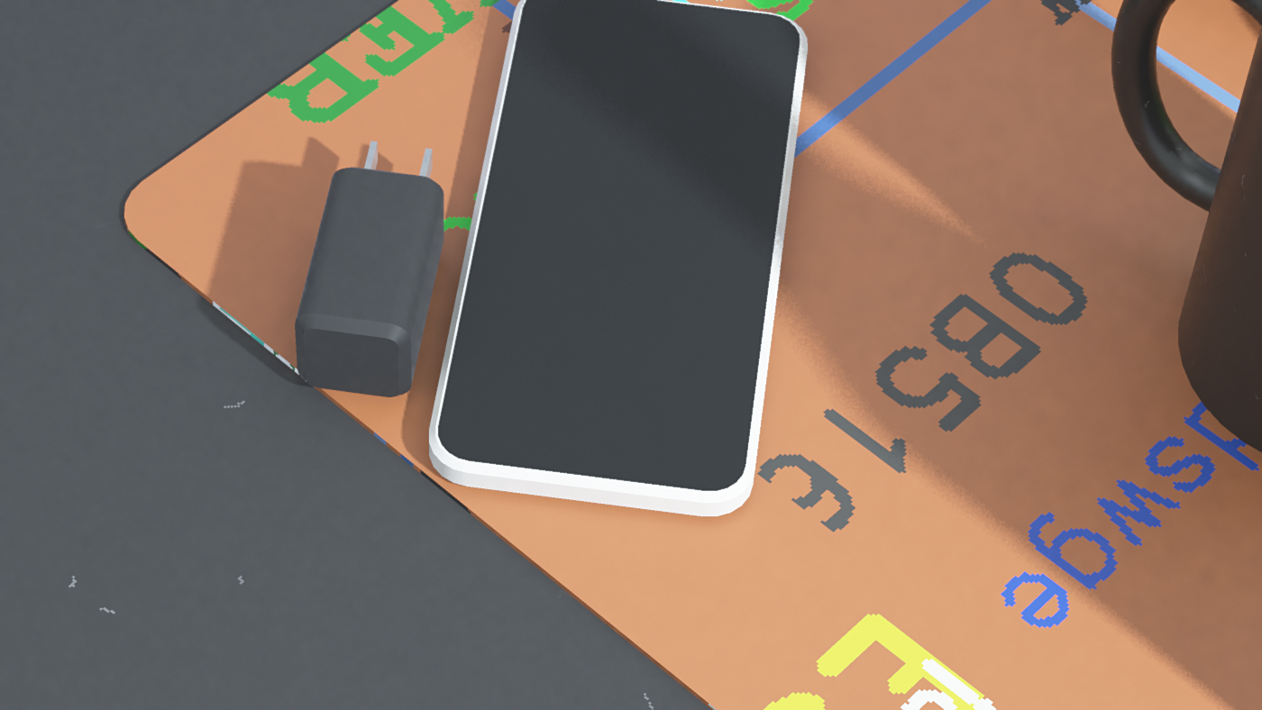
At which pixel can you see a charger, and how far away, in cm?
(370,279), 71.4 cm

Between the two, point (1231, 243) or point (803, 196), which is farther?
point (803, 196)

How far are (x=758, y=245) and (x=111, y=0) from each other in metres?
0.17

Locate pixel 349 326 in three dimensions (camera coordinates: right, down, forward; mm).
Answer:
(-61, -6, 708)

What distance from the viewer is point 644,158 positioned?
0.76 metres

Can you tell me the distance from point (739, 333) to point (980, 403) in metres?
0.06

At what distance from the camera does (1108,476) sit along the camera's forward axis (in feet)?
2.37

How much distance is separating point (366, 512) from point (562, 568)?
0.148ft

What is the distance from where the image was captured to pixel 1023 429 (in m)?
0.73

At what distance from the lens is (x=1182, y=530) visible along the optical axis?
2.344 ft

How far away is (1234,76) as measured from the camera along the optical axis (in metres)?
0.80

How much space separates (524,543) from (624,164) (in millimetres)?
104

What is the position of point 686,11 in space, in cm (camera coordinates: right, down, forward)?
(1.3, -8.3, 79.3)

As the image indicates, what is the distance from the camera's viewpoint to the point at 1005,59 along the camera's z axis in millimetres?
799

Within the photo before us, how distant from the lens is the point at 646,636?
69.1 centimetres

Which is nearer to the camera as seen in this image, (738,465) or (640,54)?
(738,465)

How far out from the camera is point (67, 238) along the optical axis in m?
0.75
